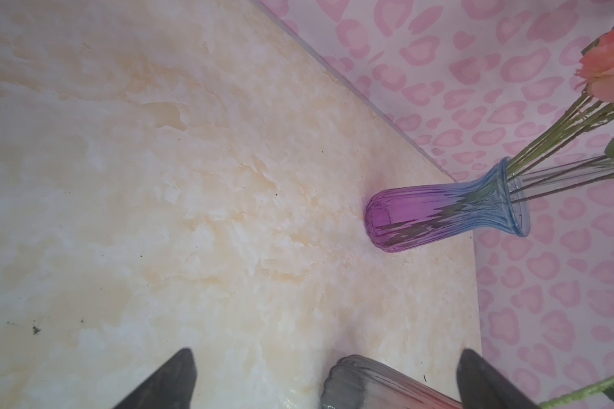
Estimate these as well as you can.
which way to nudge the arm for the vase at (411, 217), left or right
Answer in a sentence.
I'd say right.

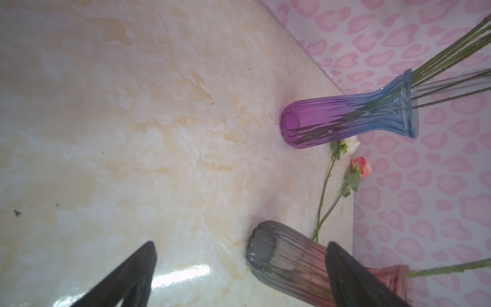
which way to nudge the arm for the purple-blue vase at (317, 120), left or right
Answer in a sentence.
I'd say right.

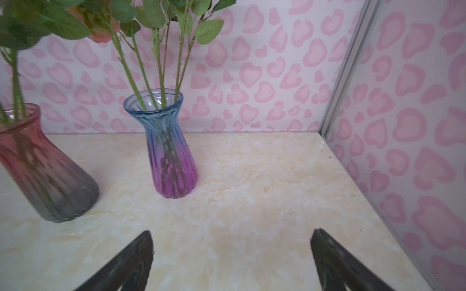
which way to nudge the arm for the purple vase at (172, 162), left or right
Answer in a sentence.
I'd say left.

